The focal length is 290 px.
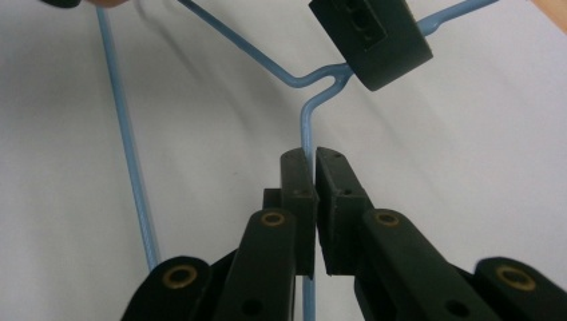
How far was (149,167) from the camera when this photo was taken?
6.16 inches

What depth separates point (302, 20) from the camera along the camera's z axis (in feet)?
0.662

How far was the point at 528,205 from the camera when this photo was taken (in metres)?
0.164

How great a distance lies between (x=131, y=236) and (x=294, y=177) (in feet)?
0.335

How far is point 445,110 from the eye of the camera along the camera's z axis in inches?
7.23

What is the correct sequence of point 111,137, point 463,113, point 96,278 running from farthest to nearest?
point 463,113
point 111,137
point 96,278

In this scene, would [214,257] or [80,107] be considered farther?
[80,107]

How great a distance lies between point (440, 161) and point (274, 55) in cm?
12.1

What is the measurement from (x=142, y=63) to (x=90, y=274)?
123 millimetres

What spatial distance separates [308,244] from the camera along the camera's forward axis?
3.02 inches

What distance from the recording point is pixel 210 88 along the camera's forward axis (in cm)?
17.7

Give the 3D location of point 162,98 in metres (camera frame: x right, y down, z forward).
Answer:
(-0.071, -0.037, 0.172)

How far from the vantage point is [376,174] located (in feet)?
0.539

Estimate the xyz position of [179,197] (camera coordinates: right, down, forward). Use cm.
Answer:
(-5.4, 1.9, 15.2)

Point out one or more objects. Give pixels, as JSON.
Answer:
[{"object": "wire", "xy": [308, 123]}]

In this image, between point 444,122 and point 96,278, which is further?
point 444,122

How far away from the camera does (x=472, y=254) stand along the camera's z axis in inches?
5.98
